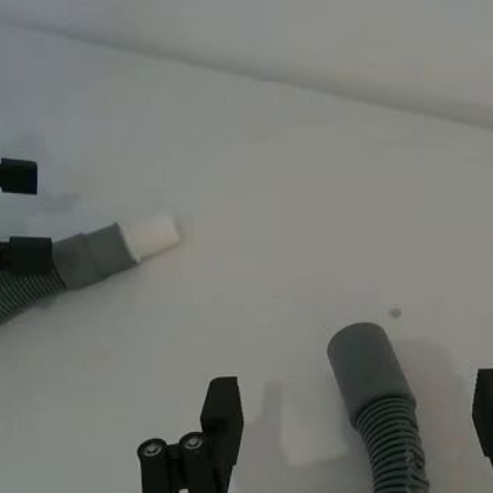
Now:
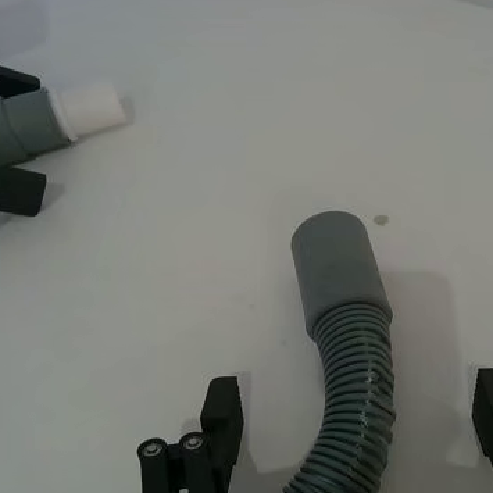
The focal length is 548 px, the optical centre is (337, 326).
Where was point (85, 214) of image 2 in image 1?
[152, 324]
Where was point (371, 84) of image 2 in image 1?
[380, 199]
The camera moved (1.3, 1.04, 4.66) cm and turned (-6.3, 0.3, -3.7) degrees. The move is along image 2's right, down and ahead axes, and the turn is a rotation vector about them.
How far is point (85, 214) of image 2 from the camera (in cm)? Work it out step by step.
In image 1: (152, 324)
Lens distortion: small
Without the rotation = (152, 324) rotated by (6.3, -0.3, 3.7) degrees = (150, 251)
Disparity in x = 150 - 85 = 65 px
Pixels from centre = 150 - 337 = -187 px
Depth = (focal length * move right - pixels from centre * move ahead) / disparity = (548 * 1.3 - (-187) * 4.66) / 65 = (712.4 - (-871.42)) / 65 = 1583.82 / 65 = 24.4 cm
